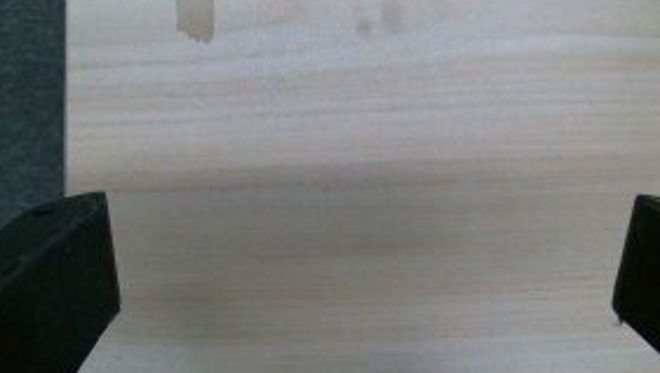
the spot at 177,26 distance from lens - 135 millimetres.
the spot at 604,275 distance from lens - 139 millimetres.
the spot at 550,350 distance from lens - 135 millimetres.
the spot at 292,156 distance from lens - 134 millimetres.
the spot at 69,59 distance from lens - 131 millimetres.
